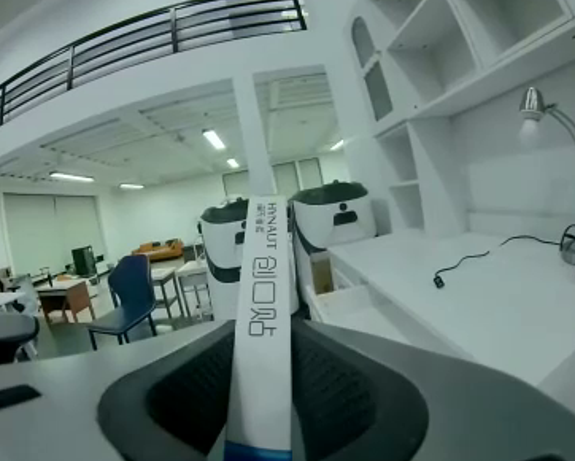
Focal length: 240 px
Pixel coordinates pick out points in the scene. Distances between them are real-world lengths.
- What's the length of the vector from the spot at pixel (213, 126) to the spot at pixel (436, 121)?
- 3.58 m.
- Find the depth of the spot at pixel (86, 8).
- 1.87 m.
- The spot at pixel (213, 126) closer than 5.5 m to the lens? Answer yes or no.
- Yes.
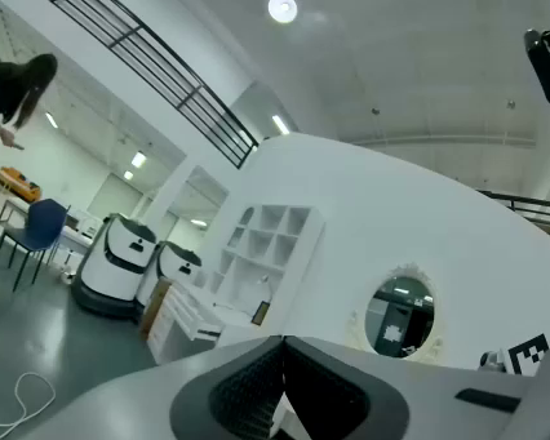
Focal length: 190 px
- What's the length of the vector from the spot at pixel (298, 315) to the spot at pixel (142, 172)?
- 5.83 m.
- Find the depth of the spot at pixel (293, 189).
- 2.42 m.
- The spot at pixel (163, 352) closer than 0.6 m to the lens? Answer yes or no.
- No.
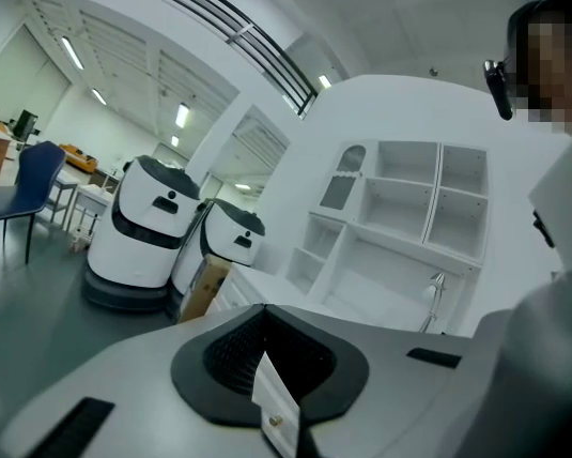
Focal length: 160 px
- What's the length of the vector from the spot at pixel (327, 204) to the spot at pixel (135, 260)?
- 1.28 m.
- Find the depth of the spot at pixel (268, 120).
- 1.86 m.
- The spot at pixel (191, 89) closer than 1 m to the lens? Answer yes or no.
- No.
